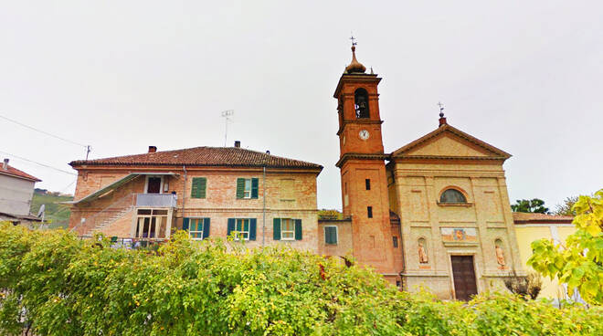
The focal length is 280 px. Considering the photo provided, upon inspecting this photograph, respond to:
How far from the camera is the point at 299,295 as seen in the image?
475 cm

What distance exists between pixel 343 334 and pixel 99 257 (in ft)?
18.3

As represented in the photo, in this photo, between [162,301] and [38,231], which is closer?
[162,301]

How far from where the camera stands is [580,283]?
313 cm

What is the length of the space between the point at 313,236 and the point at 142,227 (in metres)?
11.3

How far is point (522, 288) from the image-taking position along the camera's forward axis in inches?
732

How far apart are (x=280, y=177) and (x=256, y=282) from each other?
15.6m

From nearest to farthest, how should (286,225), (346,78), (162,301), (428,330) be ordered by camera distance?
(428,330) < (162,301) < (286,225) < (346,78)

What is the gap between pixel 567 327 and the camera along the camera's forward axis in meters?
3.28

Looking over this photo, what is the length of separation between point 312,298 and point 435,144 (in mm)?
21027

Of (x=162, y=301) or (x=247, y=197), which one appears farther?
(x=247, y=197)

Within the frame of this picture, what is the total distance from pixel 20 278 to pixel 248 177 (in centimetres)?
1408

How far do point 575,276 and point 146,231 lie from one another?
2044 centimetres

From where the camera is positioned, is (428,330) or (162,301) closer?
(428,330)

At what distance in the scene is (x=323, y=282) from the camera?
5207 millimetres

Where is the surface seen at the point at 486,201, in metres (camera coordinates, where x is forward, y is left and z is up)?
(21.53, -14.23, -2.57)

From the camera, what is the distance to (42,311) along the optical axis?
6.01 m

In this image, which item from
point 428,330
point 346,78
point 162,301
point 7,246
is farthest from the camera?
point 346,78

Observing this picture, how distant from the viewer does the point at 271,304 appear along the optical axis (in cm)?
444

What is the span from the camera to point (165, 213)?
1883cm

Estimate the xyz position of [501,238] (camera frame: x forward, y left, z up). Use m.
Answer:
(20.77, -14.81, -5.25)

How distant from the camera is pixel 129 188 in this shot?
65.5 feet

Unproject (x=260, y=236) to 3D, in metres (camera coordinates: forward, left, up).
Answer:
(19.28, 2.80, -4.69)
